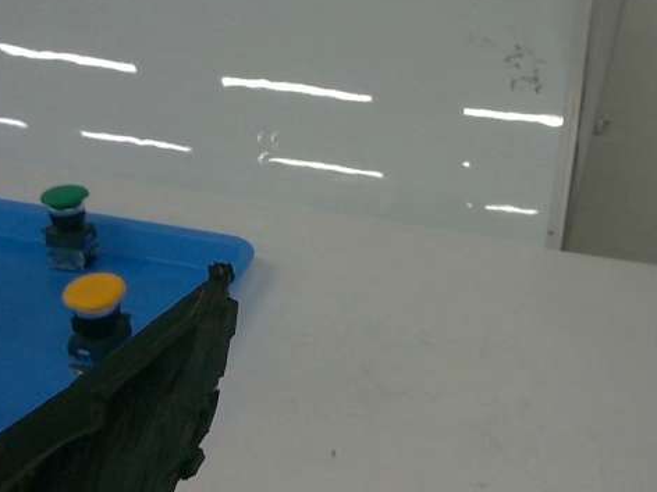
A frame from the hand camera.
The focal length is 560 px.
Q: How far is the yellow button from the end of the gripper fingers?
A: 363 mm.
